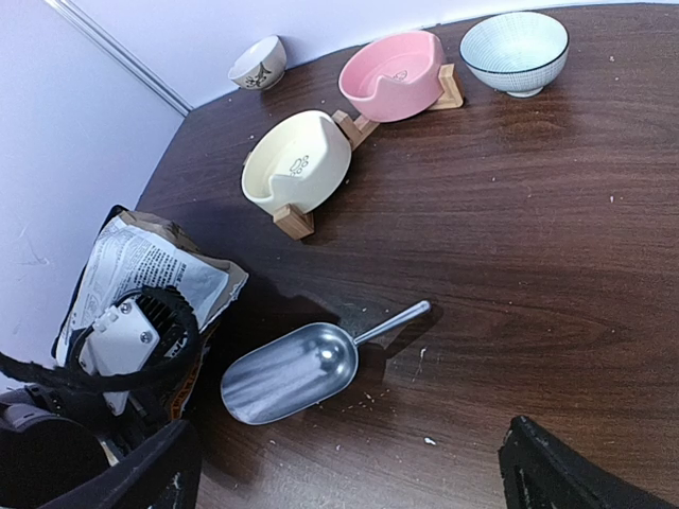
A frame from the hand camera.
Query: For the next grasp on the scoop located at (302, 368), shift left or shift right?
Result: Left!
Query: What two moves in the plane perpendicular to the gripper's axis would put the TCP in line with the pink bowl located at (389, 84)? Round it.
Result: Move the gripper 4 centimeters right and 11 centimeters up.
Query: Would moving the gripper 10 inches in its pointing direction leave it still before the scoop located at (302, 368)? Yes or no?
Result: no
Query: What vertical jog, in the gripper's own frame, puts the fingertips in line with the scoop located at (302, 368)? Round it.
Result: In the gripper's own frame, the vertical correction needed to align with the scoop located at (302, 368) is 11 centimeters down.
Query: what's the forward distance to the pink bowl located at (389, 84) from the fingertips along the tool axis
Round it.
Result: Looks like 30 centimeters.
